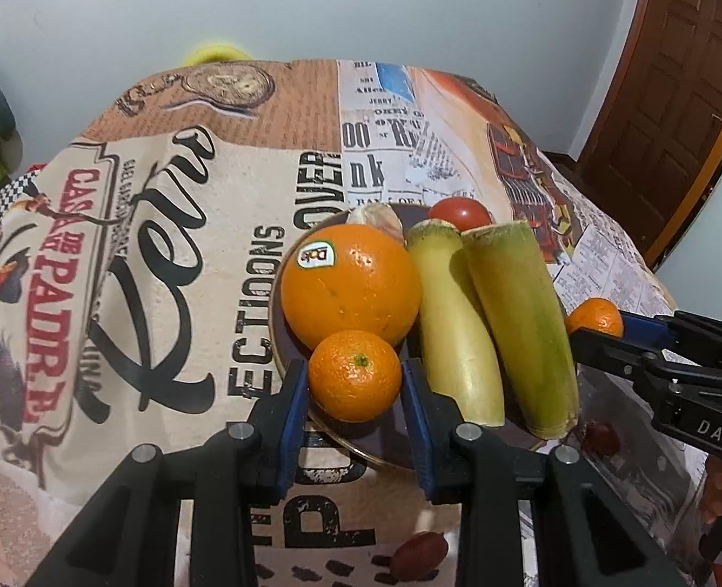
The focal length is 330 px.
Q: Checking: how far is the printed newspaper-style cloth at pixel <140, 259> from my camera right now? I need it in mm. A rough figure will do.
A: 184 millimeters
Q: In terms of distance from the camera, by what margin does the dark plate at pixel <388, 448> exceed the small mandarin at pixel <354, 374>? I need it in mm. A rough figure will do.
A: 34 millimeters
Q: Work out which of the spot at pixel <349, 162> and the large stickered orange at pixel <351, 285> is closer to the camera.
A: the large stickered orange at pixel <351, 285>
